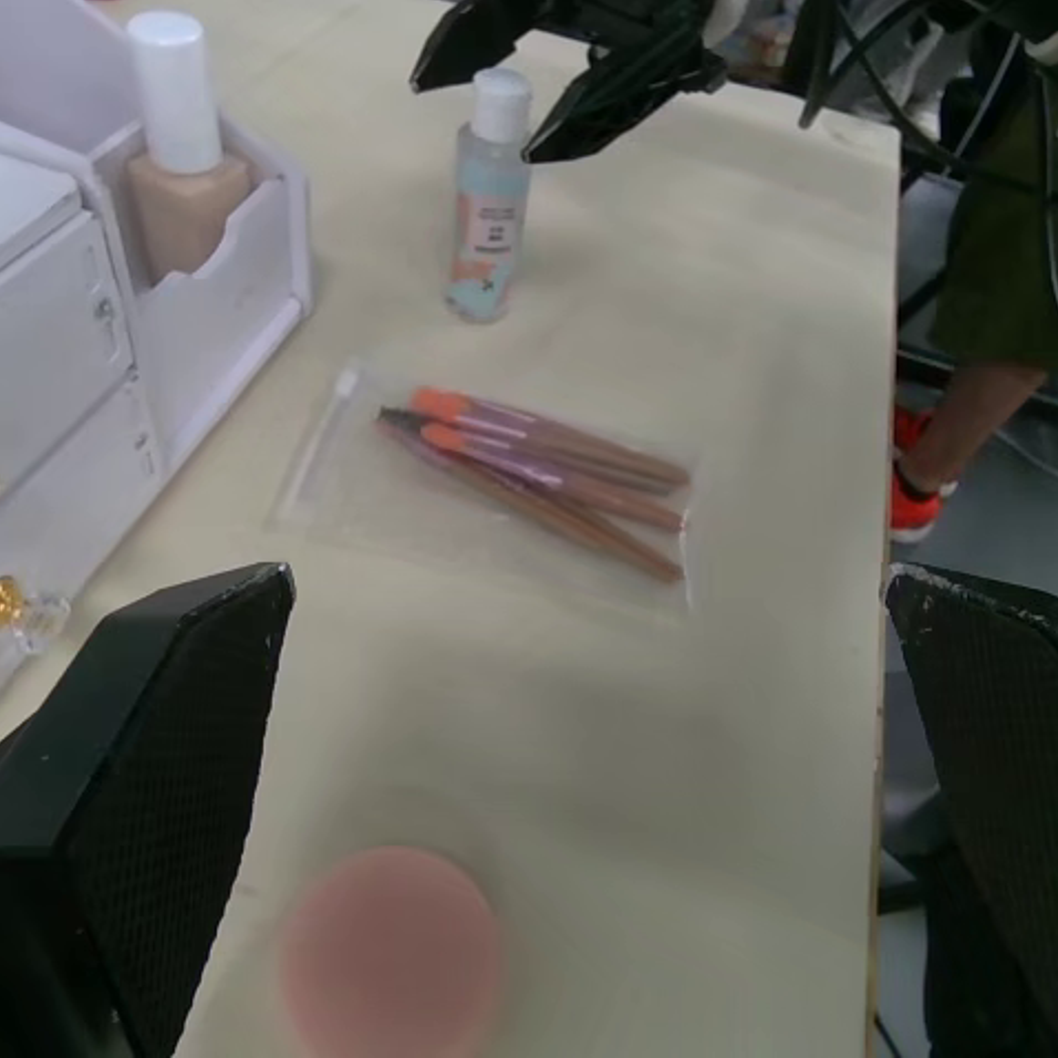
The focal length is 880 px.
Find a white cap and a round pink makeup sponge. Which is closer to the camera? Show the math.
White cap: pixel (167, 40), depth ≈ 28.0 cm
Round pink makeup sponge: pixel (388, 959), depth ≈ 21.1 cm
Comparison: 21.1 < 28.0
Answer: round pink makeup sponge
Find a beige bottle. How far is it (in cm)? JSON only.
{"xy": [187, 184], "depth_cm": 30.6}
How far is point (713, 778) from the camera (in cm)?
26.4
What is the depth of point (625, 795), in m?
0.26
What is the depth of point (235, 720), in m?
0.08
